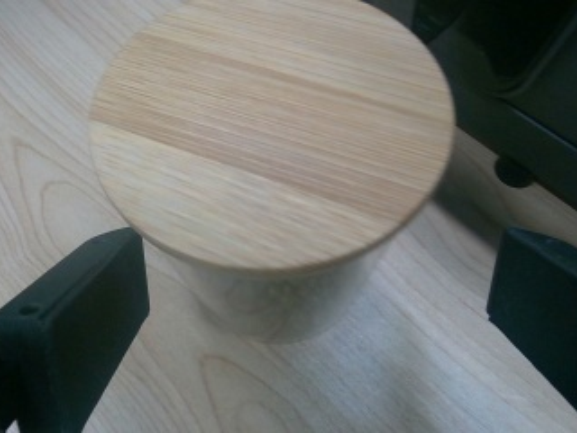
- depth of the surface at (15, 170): 159 mm
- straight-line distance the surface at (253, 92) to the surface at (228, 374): 94 mm
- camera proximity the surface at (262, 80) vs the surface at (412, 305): the surface at (262, 80)
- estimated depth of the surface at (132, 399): 124 mm
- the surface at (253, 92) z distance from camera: 72 mm
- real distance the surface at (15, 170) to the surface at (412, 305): 165 mm
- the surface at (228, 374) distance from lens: 127 mm
